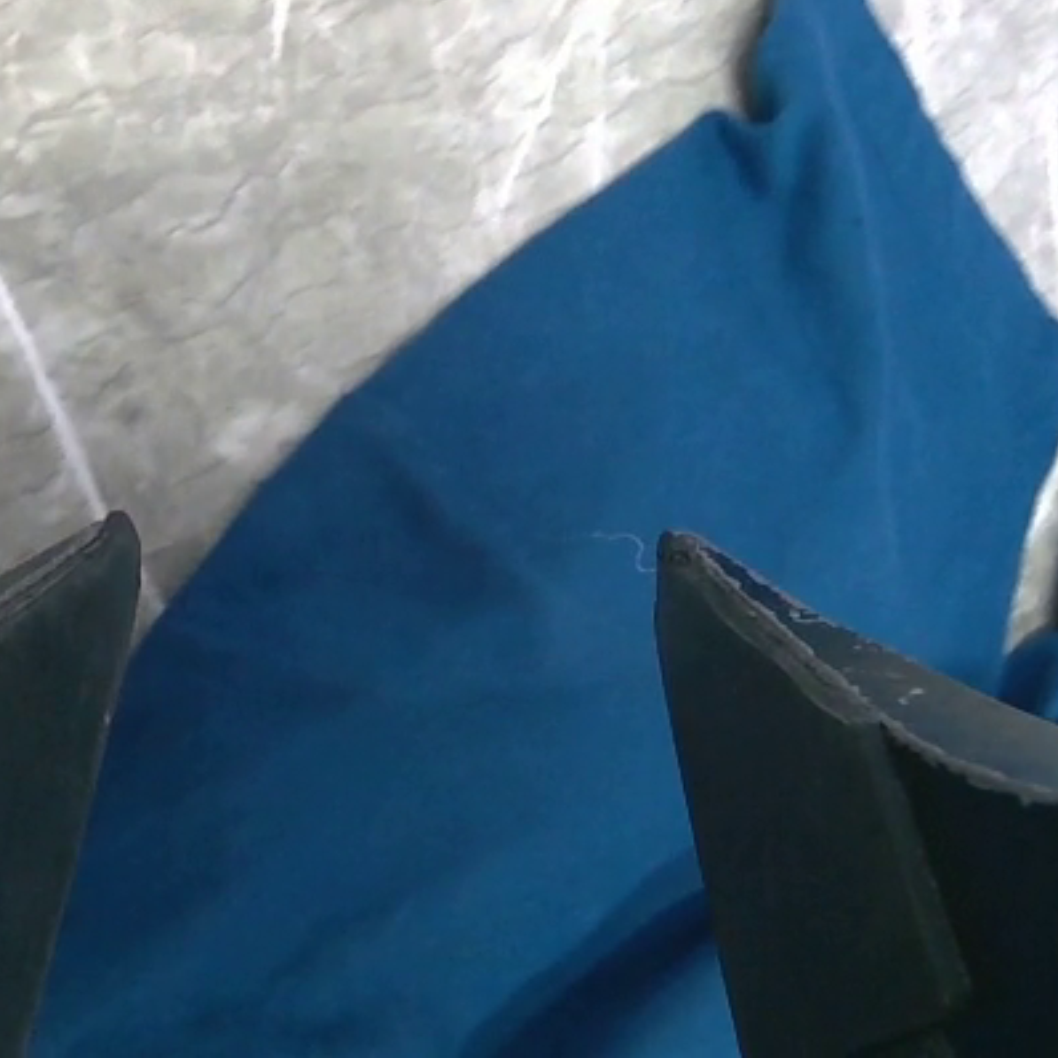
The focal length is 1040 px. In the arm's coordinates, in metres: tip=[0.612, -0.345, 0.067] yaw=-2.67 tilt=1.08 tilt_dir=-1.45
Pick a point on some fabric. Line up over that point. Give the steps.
Fabric: at (389, 833)
Going straight down, the gripper lands at: (282, 543)
Gap right in the picture ≈ 0.023 m
Gap up in the picture ≈ -0.053 m
Picture right, in the arm's axes = (cos(yaw), sin(yaw)) = (cos(-2.67), sin(-2.67)) = (-0.891, -0.454)
Picture up, in the arm's axes = (-sin(yaw), cos(yaw)) = (0.454, -0.891)
Move = gap right × picture right + gap up × picture up = 0.023 × (-0.891, -0.454) + (-0.053) × (0.454, -0.891) = (-0.045, 0.037) m
Goal = tip + move = (0.612, -0.345) + (-0.045, 0.037) = (0.567, -0.308) m
Distance to move = √((-0.045)² + 0.037²) = 0.058 m
Lined up before the move (within 0.02 m)? 0.058 ≥ 0.02, so no
